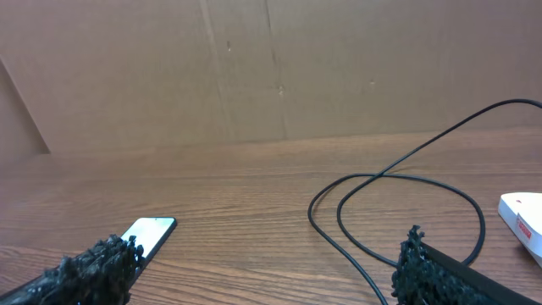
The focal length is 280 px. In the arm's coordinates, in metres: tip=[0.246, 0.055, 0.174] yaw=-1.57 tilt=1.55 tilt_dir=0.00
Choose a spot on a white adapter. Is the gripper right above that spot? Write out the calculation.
White adapter: pixel (520, 204)
Going straight down, the gripper lands: below the image
Gap right in the image ≈ 0.260 m
Gap up in the image ≈ 0.184 m
Image right, in the arm's axes = (cos(yaw), sin(yaw)) = (cos(-1.57), sin(-1.57)) = (0.001, -1.000)
Image up, in the arm's axes = (-sin(yaw), cos(yaw)) = (1.000, 0.001)
Move = gap right × image right + gap up × image up = 0.260 × (0.001, -1.000) + 0.184 × (1.000, 0.001) = (0.184, -0.260) m
New position = tip + move = (0.246, 0.055) + (0.184, -0.260) = (0.430, -0.205) m
Distance to move = √(0.184² + (-0.260)²) = 0.319 m
Lined up (within 0.02 m)? 0.319 ≥ 0.02, so no
